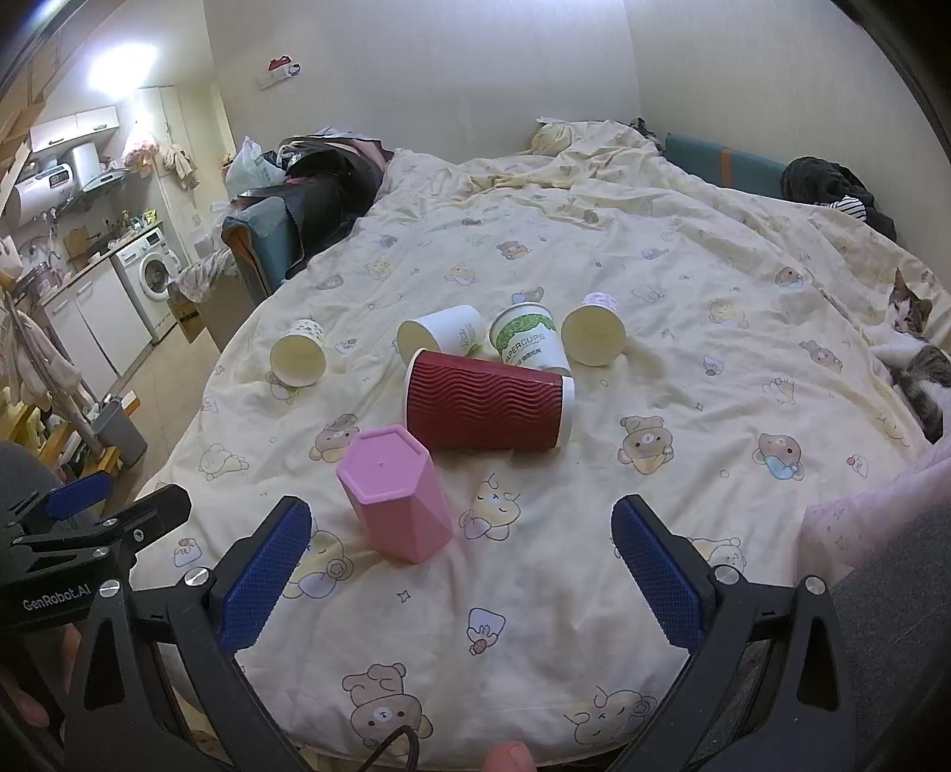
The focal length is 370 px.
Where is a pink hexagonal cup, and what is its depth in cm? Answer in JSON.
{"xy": [394, 496], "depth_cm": 18.3}
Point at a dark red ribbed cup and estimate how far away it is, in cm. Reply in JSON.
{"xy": [488, 401], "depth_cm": 27.4}
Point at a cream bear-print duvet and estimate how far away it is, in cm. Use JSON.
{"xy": [654, 415], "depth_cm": 30.7}
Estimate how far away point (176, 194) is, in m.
2.007
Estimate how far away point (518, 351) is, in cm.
34.0
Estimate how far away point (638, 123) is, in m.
1.209
